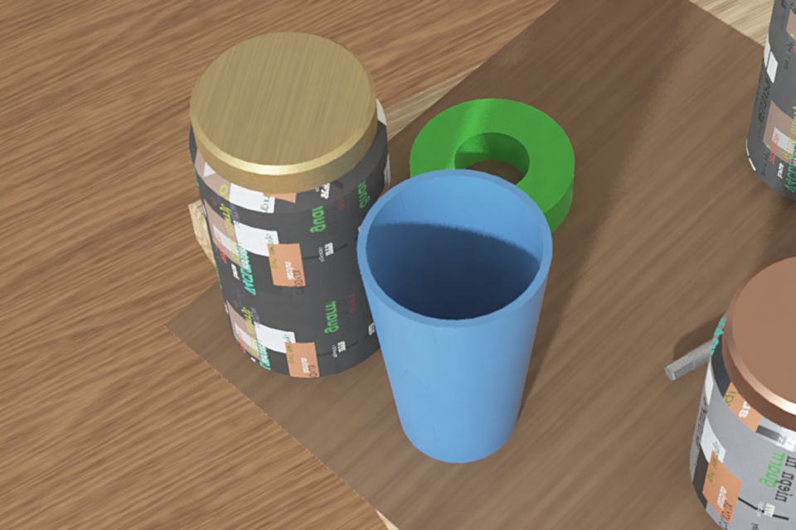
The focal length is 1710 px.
> What is the direct line distance between the jar at pixel (291,196) and the cup at pixel (456,274)?
I get 84 mm.
> So how much further back is pixel (761,29) than the jar at pixel (291,196), then?
Around 196 mm, I think.
> How far is the cup at pixel (456,274) from where the picture was taken?
Depth: 644 mm.
> In this picture, how far from the camera is pixel (720,376)?
It's 584 mm away.
> Camera-to-pixel (447,269) range?
Looks like 641 mm.
> Is the distance from the camera to pixel (397,295) smaller than the distance from the camera to pixel (172,190)?
Yes
> Let me check the distance from pixel (397,295) to pixel (172,190).
It comes to 1197 mm.
